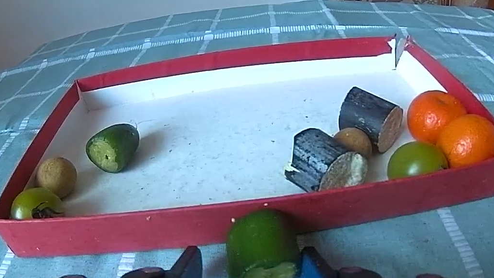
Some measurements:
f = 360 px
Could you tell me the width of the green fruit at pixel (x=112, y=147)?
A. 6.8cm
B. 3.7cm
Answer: B. 3.7cm
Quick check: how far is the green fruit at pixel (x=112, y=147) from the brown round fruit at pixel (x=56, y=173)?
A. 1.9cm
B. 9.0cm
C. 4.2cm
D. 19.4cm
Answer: C. 4.2cm
